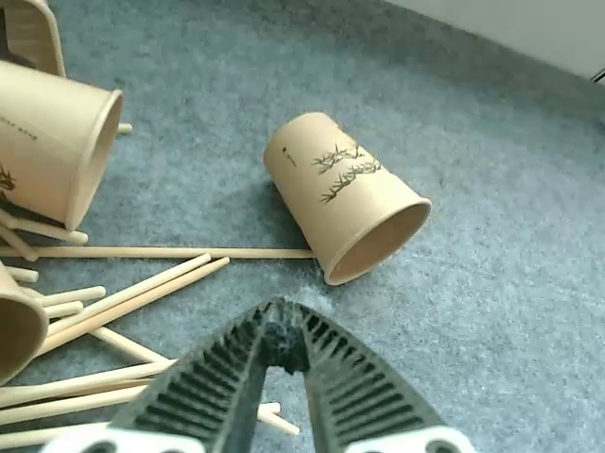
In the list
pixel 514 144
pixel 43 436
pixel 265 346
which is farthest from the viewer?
pixel 514 144

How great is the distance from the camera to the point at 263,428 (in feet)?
0.714

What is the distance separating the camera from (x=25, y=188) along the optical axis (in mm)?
184

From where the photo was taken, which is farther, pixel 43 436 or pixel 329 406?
pixel 43 436

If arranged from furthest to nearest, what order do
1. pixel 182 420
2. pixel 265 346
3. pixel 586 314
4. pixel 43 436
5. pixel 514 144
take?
pixel 514 144
pixel 586 314
pixel 43 436
pixel 265 346
pixel 182 420

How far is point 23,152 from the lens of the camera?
0.175 meters

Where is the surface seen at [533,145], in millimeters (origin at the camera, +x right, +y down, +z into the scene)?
(213, -79, 415)

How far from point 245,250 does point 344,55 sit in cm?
22.3

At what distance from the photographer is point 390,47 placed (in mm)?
412

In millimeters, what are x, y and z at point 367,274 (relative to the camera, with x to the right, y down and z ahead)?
(35, 31, 280)

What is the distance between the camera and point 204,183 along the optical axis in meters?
0.271

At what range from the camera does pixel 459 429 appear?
25.1 cm

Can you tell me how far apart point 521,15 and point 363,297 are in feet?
1.296

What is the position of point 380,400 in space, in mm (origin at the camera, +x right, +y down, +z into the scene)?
(14, 36, 88)

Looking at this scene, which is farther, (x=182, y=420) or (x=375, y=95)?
(x=375, y=95)

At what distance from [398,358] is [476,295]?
3.28 inches

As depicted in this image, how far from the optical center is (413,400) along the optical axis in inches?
3.41

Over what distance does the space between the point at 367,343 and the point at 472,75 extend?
1.035 feet

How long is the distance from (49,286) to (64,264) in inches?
0.51

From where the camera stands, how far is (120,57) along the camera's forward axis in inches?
11.79

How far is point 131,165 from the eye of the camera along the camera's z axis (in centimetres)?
26.1

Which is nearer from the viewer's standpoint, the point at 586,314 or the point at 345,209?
the point at 345,209

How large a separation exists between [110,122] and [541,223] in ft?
1.101
